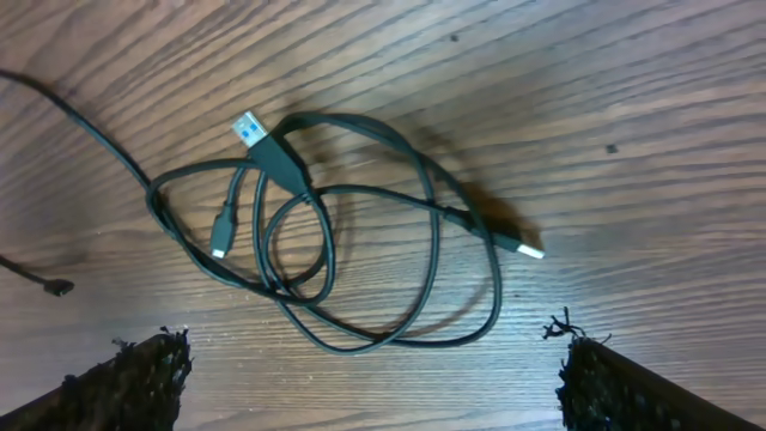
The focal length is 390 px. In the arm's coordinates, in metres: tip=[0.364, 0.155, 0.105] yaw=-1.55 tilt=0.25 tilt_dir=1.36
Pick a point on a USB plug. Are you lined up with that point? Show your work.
USB plug: at (248, 125)
Going straight down, the gripper lands at: (432, 207)
Gap right in the image ≈ -0.075 m
Gap up in the image ≈ 0.042 m
Image right, in the arm's axes = (cos(yaw), sin(yaw)) = (cos(-1.55), sin(-1.55)) = (0.021, -1.000)
Image up, in the arm's axes = (-sin(yaw), cos(yaw)) = (1.000, 0.021)
Move = gap right × image right + gap up × image up = -0.075 × (0.021, -1.000) + 0.042 × (1.000, 0.021) = (0.040, 0.076) m
New position = tip + move = (0.364, 0.155) + (0.040, 0.076) = (0.404, 0.231) m
Length of the move = √(0.040² + 0.076²) = 0.086 m
Lined up (within 0.02 m)? 0.086 ≥ 0.02, so no
